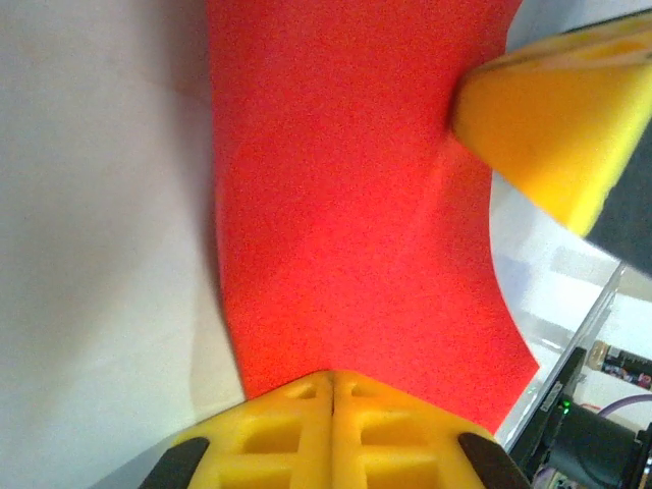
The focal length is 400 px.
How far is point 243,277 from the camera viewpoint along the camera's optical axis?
0.066 m

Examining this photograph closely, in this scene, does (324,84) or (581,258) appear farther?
(581,258)

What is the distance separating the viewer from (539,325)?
0.262 m

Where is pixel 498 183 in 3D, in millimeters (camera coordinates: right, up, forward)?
(57, 20, 133)

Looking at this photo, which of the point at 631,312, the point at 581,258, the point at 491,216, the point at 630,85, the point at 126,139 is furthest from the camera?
the point at 631,312

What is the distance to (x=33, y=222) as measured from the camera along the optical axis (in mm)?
43

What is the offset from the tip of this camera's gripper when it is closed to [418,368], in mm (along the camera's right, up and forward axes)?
(27, -4, 30)

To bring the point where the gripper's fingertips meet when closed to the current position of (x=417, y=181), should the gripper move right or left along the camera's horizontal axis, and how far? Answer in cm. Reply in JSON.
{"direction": "right", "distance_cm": 2.0}

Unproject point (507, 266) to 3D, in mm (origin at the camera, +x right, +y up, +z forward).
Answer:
(77, -10, 169)

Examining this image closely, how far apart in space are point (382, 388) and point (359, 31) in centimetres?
6.7

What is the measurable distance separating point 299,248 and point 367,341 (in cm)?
3.8

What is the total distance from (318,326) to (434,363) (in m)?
0.062

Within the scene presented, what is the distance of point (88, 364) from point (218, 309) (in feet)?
0.064

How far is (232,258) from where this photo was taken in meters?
0.063

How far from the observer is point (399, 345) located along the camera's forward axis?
0.113 metres

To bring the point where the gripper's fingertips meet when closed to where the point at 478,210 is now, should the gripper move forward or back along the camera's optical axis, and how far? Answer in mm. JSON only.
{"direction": "forward", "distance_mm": 26}

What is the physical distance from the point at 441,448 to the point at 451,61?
7.8cm

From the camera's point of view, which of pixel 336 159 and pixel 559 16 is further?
pixel 559 16

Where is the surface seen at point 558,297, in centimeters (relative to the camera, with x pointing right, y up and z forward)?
(16.4, -3.8, 28.1)

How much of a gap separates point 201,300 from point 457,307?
92 mm

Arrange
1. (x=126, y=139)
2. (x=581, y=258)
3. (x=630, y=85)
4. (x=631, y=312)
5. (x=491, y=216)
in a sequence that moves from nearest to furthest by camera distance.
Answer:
(x=126, y=139), (x=630, y=85), (x=491, y=216), (x=581, y=258), (x=631, y=312)

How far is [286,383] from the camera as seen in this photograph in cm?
8.2

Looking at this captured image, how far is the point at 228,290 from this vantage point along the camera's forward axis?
0.211 feet

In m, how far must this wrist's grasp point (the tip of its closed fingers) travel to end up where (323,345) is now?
0.014

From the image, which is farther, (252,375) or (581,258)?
(581,258)

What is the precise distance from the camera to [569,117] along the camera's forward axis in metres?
0.075

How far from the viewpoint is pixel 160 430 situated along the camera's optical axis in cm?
6.3
